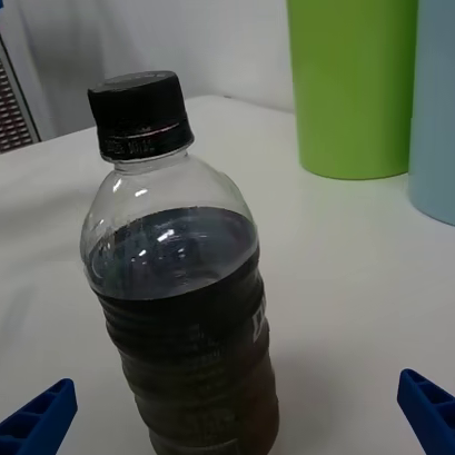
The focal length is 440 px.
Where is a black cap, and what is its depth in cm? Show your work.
Location: (140, 112)
Edges: (97, 125), (184, 105)
Size in pixels = sqrt((184 - 97)**2 + (125 - 105)**2) = 89 px
Real size ~ 2.8 cm
Distance = focal length * real size / size in pixels = 440 * 2.8 / 89 = 13.8 cm
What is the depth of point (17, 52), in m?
1.930
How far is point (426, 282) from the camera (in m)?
0.321
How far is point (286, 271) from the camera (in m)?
0.357
